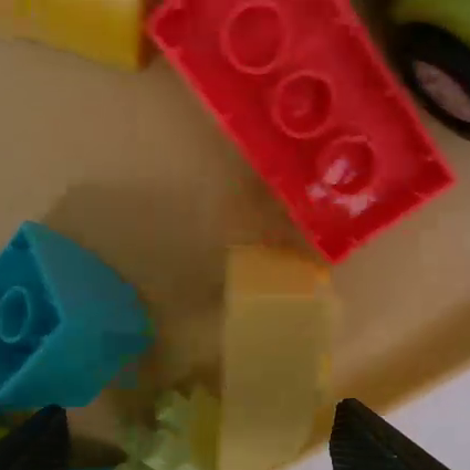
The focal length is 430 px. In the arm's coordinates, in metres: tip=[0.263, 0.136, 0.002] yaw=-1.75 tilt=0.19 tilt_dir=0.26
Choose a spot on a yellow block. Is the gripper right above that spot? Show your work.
Yellow block: pixel (273, 358)
Spot straight below the gripper: (209, 361)
Gap right in the image ≈ 0.015 m
Gap up in the image ≈ 0.017 m
Image right, in the arm's axes = (cos(yaw), sin(yaw)) = (cos(-1.75), sin(-1.75)) = (-0.178, -0.984)
Image up, in the arm's axes = (-sin(yaw), cos(yaw)) = (0.984, -0.178)
Move = gap right × image right + gap up × image up = 0.015 × (-0.178, -0.984) + 0.017 × (0.984, -0.178) = (0.014, -0.018) m
Goal = tip + move = (0.263, 0.136) + (0.014, -0.018) = (0.277, 0.118) m
Distance to move = √(0.014² + (-0.018)²) = 0.023 m
Lined up (within 0.02 m)? 0.023 ≥ 0.02, so no
